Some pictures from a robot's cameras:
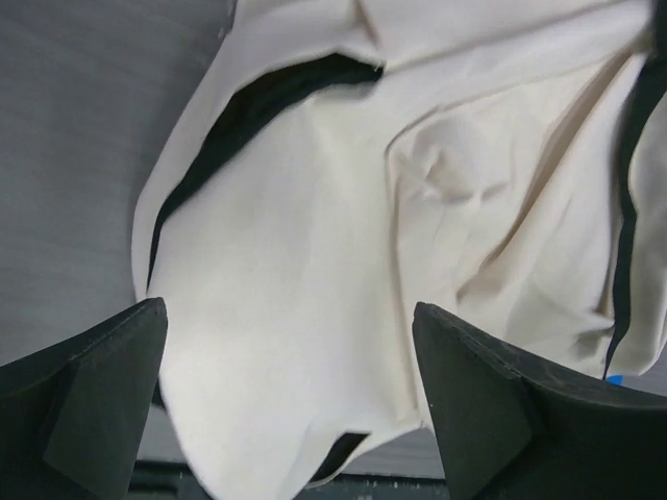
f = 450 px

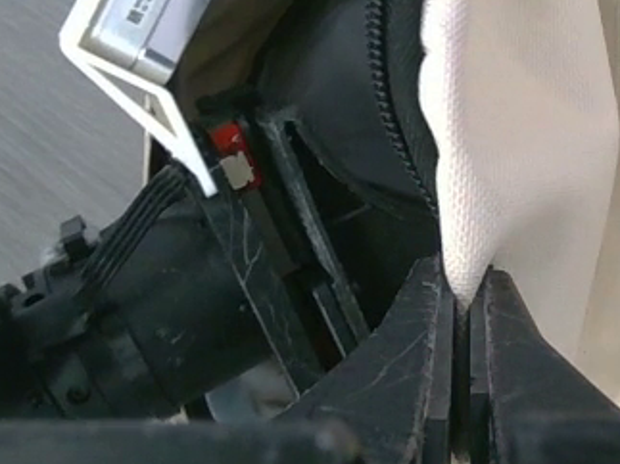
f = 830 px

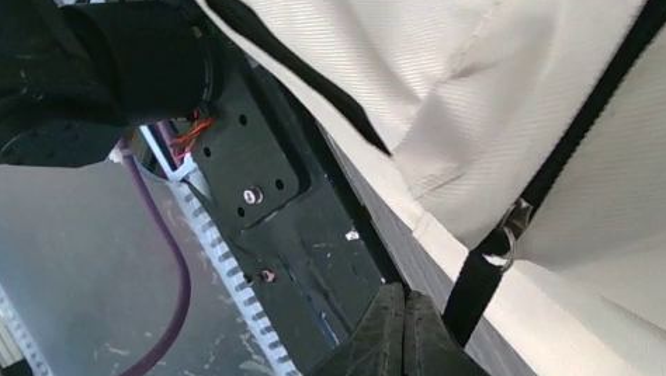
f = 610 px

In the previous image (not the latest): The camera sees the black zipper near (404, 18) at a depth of 13.2 centimetres.
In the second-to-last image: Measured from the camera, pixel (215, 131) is 24.2 centimetres away.
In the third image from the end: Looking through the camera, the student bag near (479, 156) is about 26.9 centimetres away.
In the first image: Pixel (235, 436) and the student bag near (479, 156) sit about 21.7 centimetres from each other.
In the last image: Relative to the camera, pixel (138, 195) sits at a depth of 44.8 centimetres.
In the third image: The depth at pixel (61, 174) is 51.2 centimetres.
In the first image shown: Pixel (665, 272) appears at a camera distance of 35.1 centimetres.
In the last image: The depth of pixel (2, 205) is 60.0 centimetres.
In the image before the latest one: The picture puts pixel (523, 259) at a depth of 13.9 centimetres.
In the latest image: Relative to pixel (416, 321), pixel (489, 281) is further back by 2.6 centimetres.
